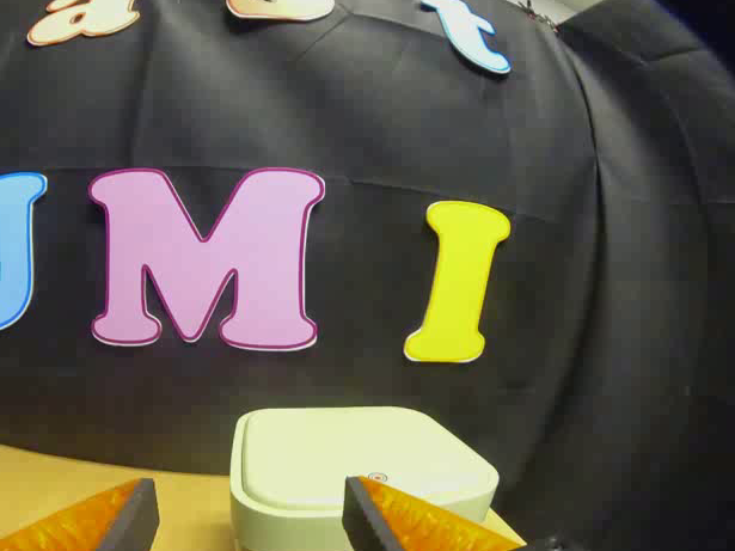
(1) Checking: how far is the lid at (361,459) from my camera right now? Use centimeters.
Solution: 26.6 centimetres
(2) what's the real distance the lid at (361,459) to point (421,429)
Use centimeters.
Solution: 9.3 centimetres
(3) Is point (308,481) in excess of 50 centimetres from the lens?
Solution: no
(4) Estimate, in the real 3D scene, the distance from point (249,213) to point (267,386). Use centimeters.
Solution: 30.5 centimetres
